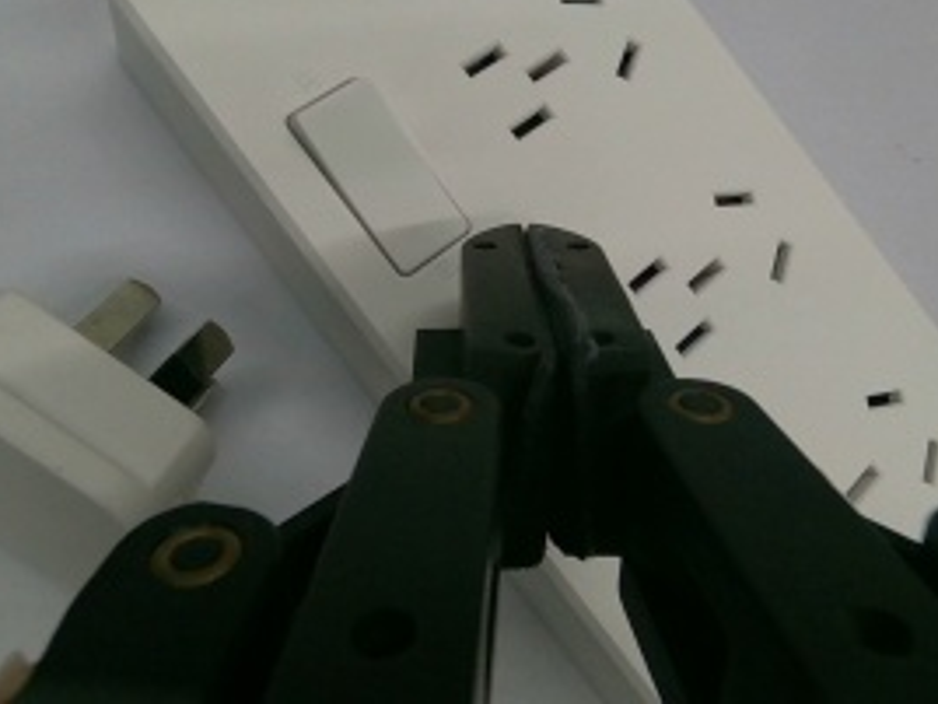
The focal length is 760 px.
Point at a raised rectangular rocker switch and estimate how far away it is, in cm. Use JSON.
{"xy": [376, 176], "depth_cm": 11.3}
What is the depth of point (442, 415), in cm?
7.2
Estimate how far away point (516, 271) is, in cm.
9.2
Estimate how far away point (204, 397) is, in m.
0.112
